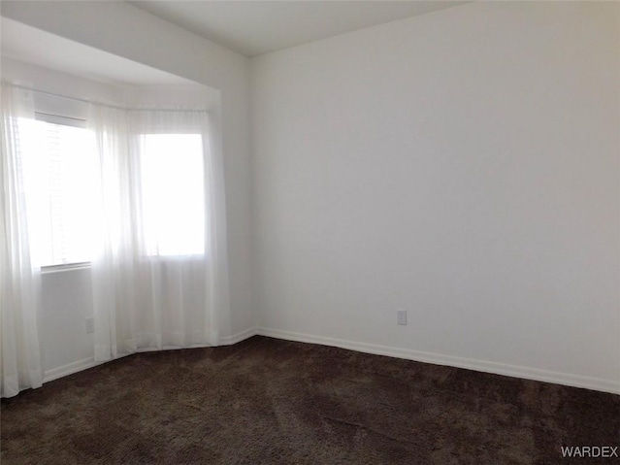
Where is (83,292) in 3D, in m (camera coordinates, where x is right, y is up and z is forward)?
(-1.97, -0.52, 3.57)

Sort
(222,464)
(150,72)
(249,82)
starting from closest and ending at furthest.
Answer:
(222,464)
(150,72)
(249,82)

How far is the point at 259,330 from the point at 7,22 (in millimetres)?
3281

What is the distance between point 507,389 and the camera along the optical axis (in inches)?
114

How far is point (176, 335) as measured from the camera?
13.0ft

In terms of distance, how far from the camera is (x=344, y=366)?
3.44m

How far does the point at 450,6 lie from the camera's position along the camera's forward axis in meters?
3.23

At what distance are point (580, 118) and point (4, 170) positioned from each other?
13.3 ft

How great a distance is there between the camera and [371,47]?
3.61 metres

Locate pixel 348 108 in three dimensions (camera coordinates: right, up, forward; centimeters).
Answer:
(36, 114, 375)

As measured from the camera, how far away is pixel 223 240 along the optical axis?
4048 millimetres

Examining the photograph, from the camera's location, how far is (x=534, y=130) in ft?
9.88

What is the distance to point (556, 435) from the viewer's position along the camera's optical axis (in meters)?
2.32

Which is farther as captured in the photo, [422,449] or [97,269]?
[97,269]

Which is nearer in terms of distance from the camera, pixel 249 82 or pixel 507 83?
pixel 507 83

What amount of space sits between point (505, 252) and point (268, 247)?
2.25 meters

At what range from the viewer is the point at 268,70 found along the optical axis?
4.18 m

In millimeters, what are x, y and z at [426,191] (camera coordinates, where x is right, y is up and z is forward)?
(978, 342, 3436)

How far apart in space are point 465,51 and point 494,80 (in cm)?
33

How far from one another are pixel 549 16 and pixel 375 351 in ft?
9.75

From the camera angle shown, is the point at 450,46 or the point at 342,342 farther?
the point at 342,342

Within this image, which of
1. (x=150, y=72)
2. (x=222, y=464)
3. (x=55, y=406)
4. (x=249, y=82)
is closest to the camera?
(x=222, y=464)

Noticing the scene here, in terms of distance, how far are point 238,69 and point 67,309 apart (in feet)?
9.01
